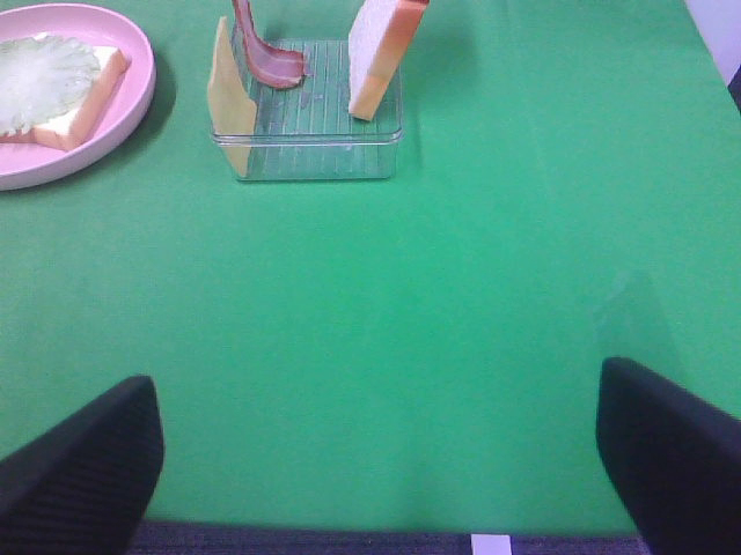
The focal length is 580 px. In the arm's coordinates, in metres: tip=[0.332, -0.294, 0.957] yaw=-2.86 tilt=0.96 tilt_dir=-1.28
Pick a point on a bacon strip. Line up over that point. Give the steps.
Bacon strip: pixel (279, 68)
Spot straight below the gripper: (367, 552)
Error right in the picture: about -0.075 m
Error up in the picture: about 0.375 m
Picture right, in the arm's axes = (cos(yaw), sin(yaw)) = (cos(-2.86), sin(-2.86)) = (-0.961, -0.278)
Picture up, in the arm's axes = (-sin(yaw), cos(yaw)) = (0.278, -0.961)
Move = error right * picture right + error up * picture up = -0.075 * (-0.961, -0.278) + 0.375 * (0.278, -0.961) = (0.176, -0.340) m
Target = tip + move = (0.332, -0.294) + (0.176, -0.340) = (0.508, -0.634) m
Distance to move = sqrt(0.176^2 + (-0.340)^2) = 0.383 m
Lined up before moving (within 0.02 m)? 0.383 >= 0.02, so no
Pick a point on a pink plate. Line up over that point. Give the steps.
Pink plate: pixel (27, 164)
Spot straight below the gripper: (367, 552)
Error right in the picture: about -0.255 m
Error up in the picture: about 0.263 m
Picture right, in the arm's axes = (cos(yaw), sin(yaw)) = (cos(-2.86), sin(-2.86)) = (-0.961, -0.278)
Picture up, in the arm's axes = (-sin(yaw), cos(yaw)) = (0.278, -0.961)
Move = error right * picture right + error up * picture up = -0.255 * (-0.961, -0.278) + 0.263 * (0.278, -0.961) = (0.318, -0.182) m
Target = tip + move = (0.332, -0.294) + (0.318, -0.182) = (0.650, -0.476) m
Distance to move = sqrt(0.318^2 + (-0.182)^2) = 0.366 m
Lined up before moving (within 0.02 m)? 0.366 >= 0.02, so no
